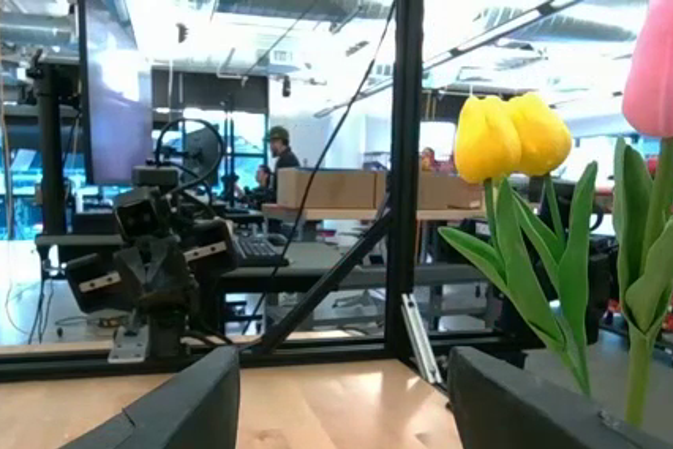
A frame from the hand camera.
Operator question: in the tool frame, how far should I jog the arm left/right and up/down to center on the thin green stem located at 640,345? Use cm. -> right 14.6 centimeters and down 4.8 centimeters
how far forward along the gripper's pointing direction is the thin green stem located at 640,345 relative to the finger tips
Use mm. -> 114 millimeters
